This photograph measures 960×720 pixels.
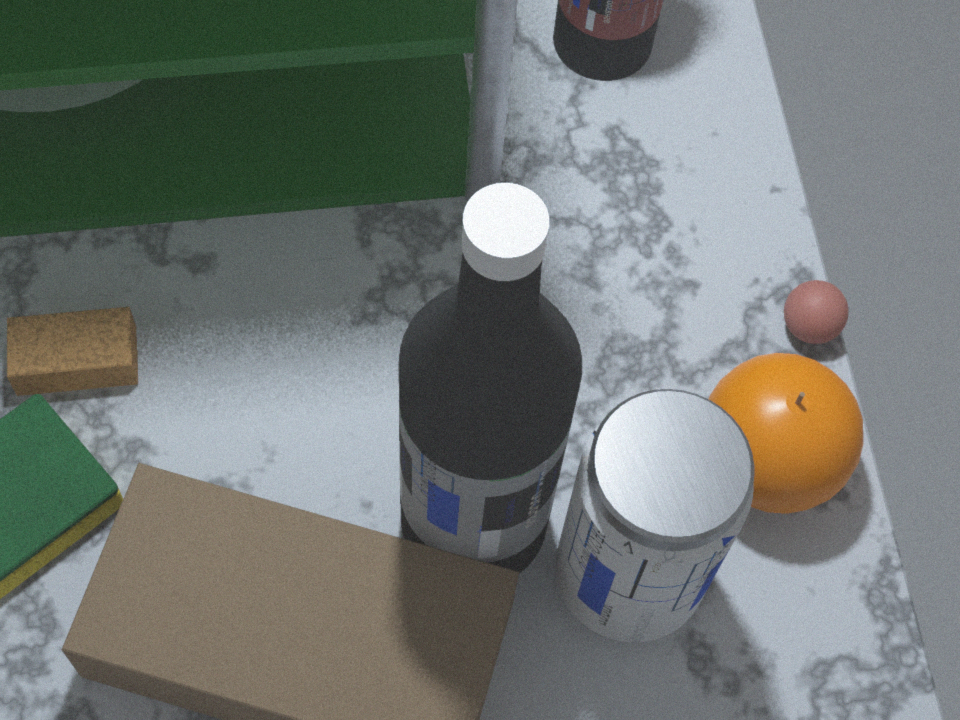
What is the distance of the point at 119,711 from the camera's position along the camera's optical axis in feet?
2.557

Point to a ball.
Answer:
(816, 311)

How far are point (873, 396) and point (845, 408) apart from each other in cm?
97.8

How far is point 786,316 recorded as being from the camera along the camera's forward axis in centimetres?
86.7

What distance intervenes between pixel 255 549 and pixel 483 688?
0.416ft

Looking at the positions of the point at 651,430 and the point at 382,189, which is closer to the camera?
the point at 651,430

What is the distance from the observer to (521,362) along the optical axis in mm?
619

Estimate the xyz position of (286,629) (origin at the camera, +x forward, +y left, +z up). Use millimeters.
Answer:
(748, 90, -125)

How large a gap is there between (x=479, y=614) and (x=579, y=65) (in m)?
0.354

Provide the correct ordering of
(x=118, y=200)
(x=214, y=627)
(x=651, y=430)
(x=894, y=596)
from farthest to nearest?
(x=118, y=200) > (x=894, y=596) > (x=214, y=627) > (x=651, y=430)

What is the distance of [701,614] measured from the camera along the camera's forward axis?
812 mm

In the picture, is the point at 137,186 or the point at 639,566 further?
the point at 137,186

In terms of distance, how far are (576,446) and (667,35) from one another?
0.275 m

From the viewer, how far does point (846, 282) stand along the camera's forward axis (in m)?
1.796

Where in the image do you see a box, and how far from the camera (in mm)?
[283,611], 751 mm

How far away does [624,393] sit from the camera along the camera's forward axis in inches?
34.00

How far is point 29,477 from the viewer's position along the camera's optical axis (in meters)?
0.803

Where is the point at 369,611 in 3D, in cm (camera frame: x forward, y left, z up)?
(75.3, 5.2, -11.8)

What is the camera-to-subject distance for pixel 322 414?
85.1cm
